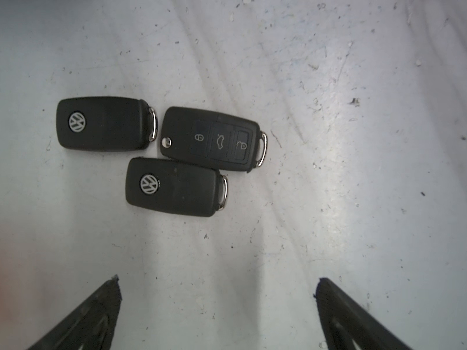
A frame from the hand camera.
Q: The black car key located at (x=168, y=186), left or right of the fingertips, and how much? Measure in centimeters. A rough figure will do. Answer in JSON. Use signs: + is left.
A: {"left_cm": 3}
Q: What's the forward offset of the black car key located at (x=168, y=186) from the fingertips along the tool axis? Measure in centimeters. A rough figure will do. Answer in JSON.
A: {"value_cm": 5}
